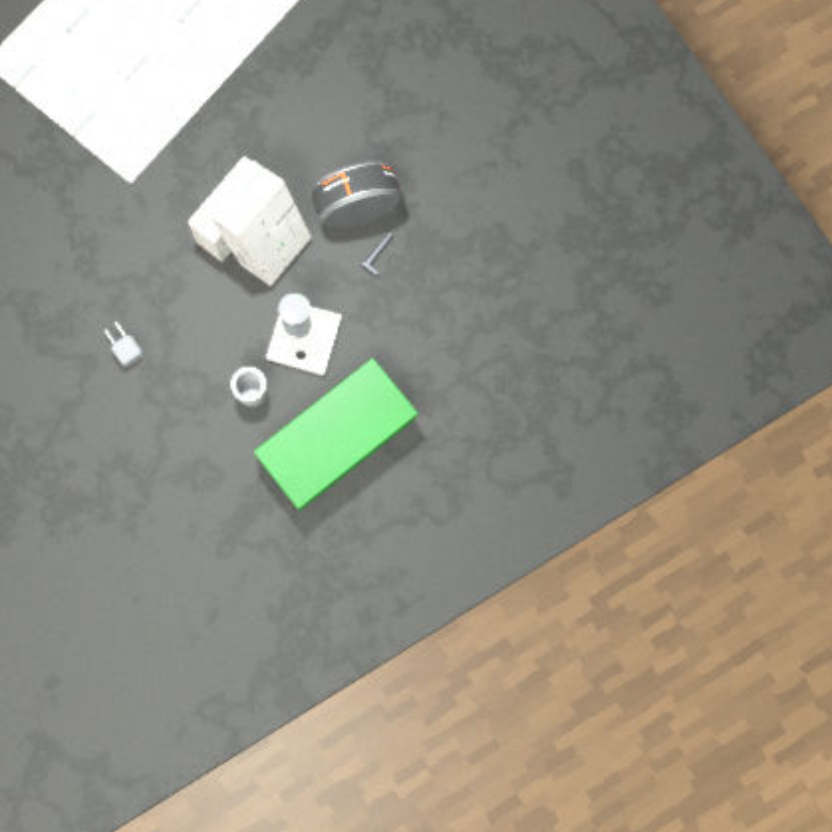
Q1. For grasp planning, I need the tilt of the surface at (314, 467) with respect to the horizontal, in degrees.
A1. 0

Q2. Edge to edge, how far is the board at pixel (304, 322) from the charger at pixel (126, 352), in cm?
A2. 12.4

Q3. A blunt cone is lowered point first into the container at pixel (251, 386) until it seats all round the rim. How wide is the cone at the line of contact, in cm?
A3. 2.5

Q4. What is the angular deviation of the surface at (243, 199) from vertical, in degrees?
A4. 75

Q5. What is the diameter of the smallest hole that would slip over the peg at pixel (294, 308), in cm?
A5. 2.9

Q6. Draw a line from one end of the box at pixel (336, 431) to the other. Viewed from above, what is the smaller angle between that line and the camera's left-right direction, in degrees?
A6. 39

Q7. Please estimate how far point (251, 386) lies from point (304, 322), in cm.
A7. 9.7

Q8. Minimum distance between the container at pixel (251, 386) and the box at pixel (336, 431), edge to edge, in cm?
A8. 3.8

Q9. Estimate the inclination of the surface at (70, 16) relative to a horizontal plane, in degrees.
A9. 0

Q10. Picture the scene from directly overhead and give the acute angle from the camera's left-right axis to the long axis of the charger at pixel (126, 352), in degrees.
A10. 54

